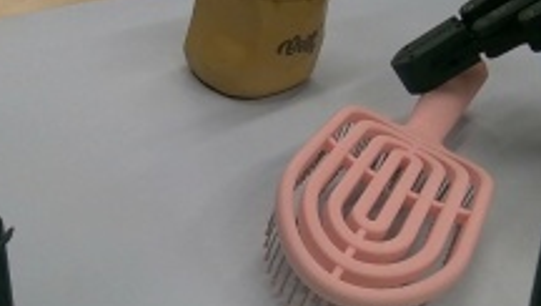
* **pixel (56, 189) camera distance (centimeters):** 23.2
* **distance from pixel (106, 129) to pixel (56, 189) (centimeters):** 5.5
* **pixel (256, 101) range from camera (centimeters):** 32.8
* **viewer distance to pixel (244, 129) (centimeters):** 30.0
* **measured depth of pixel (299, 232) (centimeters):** 20.0
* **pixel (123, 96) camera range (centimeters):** 30.8
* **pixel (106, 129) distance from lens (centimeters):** 27.8
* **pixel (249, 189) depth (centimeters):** 25.6
